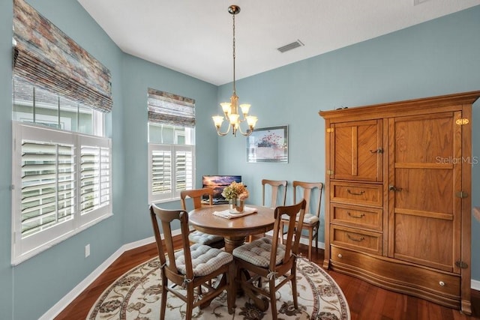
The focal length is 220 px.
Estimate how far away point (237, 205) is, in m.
2.37
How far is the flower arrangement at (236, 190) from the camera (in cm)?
234.4
